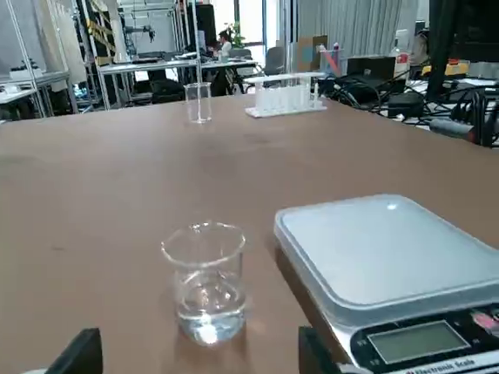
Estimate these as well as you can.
To reach the balance at <403, 287>, the hand has to go right.
Measured along the approach axis, the fingertips are short of the balance at <403, 287> by 3 inches.
